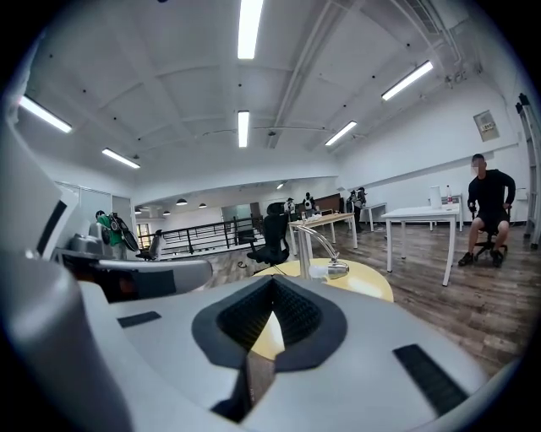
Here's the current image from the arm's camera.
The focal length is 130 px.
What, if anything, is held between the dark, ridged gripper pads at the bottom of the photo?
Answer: Nothing that can be seen
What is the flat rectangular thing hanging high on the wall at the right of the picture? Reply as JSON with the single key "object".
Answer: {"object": "picture or notice on the wall"}
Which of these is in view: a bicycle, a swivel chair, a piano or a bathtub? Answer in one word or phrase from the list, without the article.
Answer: swivel chair
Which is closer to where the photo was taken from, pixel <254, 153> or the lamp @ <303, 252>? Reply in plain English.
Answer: Depth-wise, of pixel <254, 153> and the lamp @ <303, 252>, the nearer is the lamp @ <303, 252>.
